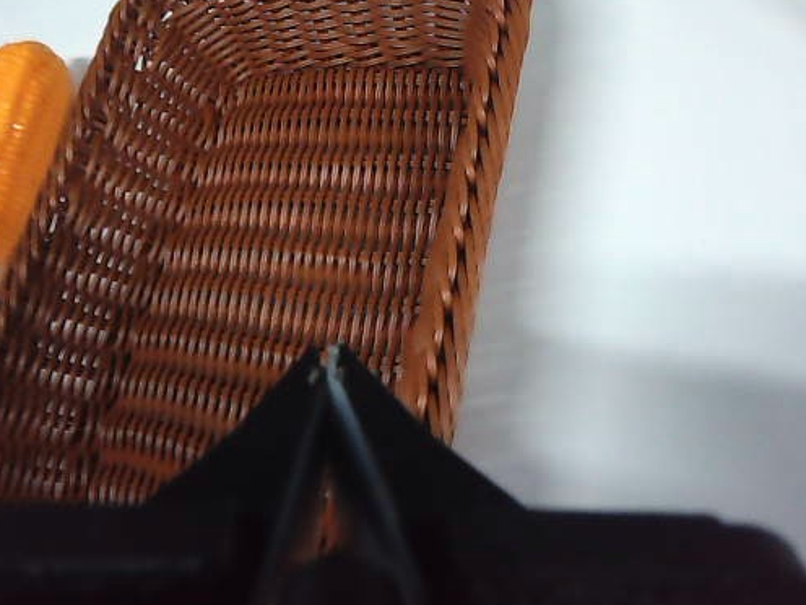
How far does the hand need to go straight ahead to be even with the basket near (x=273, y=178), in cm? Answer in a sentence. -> The fingertips would draw level with the basket near (x=273, y=178) after a forward move of 21.5 centimeters.
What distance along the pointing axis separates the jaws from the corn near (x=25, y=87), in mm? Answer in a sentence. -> The remaining forward travel before the fingers are even with the corn near (x=25, y=87) is 269 millimeters.
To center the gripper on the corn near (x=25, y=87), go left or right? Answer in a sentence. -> In this image, the corn near (x=25, y=87) sits on the gripper's left.
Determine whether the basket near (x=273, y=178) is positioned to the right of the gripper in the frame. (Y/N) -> N.
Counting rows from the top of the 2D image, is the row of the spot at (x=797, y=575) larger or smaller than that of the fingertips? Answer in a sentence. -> The row number is larger for the spot at (x=797, y=575).
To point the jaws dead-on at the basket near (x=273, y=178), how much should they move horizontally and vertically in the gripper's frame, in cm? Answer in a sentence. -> The alignment correction needed for the basket near (x=273, y=178) in the gripper's frame is 2.5 centimeters left and 2.9 centimeters down.
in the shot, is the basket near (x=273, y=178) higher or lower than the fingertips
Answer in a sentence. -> The basket near (x=273, y=178) is higher in the shot.
